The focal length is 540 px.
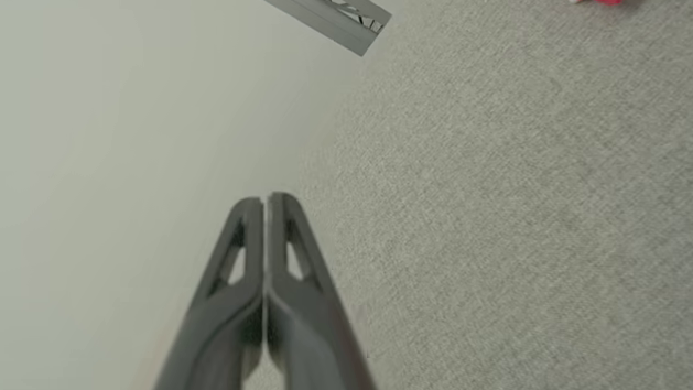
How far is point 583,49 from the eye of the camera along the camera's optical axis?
22.4 centimetres

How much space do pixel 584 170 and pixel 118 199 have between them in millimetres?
751

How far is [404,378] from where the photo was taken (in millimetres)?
228

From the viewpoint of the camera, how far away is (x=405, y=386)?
0.227 metres

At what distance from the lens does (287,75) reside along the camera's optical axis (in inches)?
29.06

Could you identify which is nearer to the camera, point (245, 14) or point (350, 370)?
point (350, 370)

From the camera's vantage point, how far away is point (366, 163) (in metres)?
0.329

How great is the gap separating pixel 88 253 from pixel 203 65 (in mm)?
393

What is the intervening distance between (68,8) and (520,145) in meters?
0.624

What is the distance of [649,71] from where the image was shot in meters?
0.196

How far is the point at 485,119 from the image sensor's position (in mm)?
255

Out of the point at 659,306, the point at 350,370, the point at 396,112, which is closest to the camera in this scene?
the point at 350,370

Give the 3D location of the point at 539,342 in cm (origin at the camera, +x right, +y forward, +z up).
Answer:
(6.1, 18.9, -4.7)

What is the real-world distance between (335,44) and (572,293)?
1.946 ft

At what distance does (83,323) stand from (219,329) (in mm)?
1012

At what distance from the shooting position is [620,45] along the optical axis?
0.690ft

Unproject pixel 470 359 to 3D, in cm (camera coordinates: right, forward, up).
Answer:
(4.3, 20.8, -5.9)

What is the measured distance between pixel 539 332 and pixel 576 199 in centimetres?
4.6

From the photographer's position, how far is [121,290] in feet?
3.004

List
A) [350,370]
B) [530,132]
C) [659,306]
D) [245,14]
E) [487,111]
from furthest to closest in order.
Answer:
[245,14] → [487,111] → [530,132] → [659,306] → [350,370]

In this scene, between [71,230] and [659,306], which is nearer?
[659,306]

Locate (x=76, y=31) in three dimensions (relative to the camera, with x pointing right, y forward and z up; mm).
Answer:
(-351, 654, 213)

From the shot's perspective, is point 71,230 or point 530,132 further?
point 71,230
